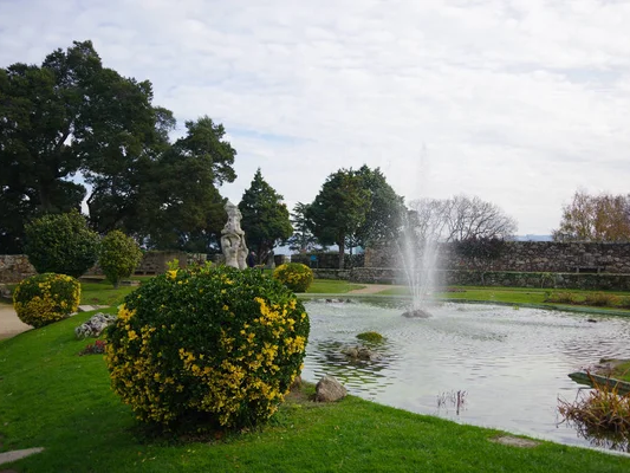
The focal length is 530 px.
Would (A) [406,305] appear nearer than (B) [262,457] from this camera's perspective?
No

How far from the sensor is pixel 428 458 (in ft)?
15.7

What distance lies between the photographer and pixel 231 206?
2460cm

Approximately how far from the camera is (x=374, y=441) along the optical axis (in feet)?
17.2

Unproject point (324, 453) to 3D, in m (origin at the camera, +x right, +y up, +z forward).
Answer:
(0.09, -2.04, 5.01)

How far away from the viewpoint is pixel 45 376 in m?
9.27

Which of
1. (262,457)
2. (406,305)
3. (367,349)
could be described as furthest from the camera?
(406,305)

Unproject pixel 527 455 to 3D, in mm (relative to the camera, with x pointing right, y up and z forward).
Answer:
(1933, -1992, 4784)

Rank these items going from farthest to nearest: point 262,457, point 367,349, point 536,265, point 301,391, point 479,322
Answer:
point 536,265 > point 479,322 > point 367,349 > point 301,391 > point 262,457

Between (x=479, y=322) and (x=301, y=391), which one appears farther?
(x=479, y=322)

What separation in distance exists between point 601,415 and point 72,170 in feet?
114

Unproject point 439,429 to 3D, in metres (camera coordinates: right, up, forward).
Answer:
(1.32, -2.05, 5.62)

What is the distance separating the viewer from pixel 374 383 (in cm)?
821

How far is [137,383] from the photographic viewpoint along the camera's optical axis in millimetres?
5392

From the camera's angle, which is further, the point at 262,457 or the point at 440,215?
the point at 440,215

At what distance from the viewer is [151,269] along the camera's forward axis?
34525mm

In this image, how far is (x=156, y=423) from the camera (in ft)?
19.1

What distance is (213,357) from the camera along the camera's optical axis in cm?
523

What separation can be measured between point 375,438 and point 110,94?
34241 mm

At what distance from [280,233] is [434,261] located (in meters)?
19.5

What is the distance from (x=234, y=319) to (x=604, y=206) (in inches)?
2181

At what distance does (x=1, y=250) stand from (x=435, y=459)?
39673mm

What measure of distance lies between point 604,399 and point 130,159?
33393 mm
